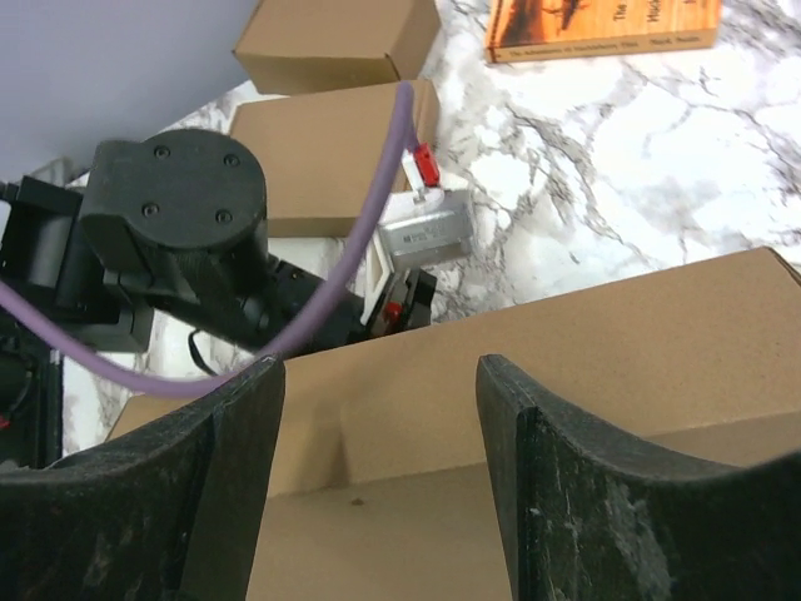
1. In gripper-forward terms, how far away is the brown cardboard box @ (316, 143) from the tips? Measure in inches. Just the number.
11.8
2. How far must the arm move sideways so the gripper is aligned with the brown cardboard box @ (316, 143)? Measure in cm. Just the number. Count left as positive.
+6.4
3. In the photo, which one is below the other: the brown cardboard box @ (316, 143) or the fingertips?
the fingertips
